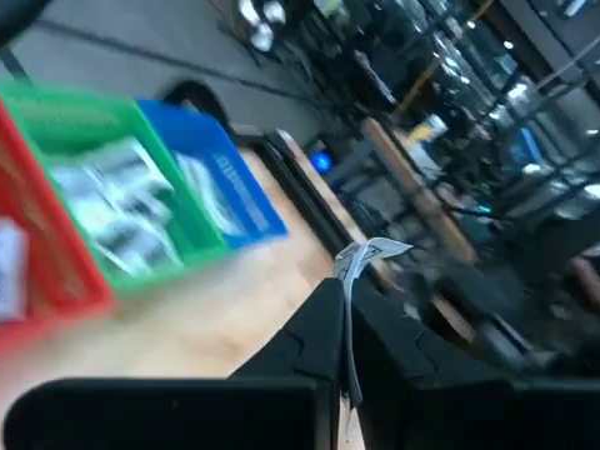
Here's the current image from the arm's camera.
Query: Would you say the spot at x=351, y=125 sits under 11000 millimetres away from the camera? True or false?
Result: true
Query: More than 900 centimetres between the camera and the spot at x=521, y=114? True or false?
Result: false
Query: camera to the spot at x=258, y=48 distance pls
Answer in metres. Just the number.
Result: 4.288
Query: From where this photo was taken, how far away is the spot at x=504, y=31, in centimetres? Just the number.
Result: 386.4
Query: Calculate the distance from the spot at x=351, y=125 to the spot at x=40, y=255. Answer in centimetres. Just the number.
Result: 492.8
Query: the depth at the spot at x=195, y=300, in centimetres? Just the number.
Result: 34.3
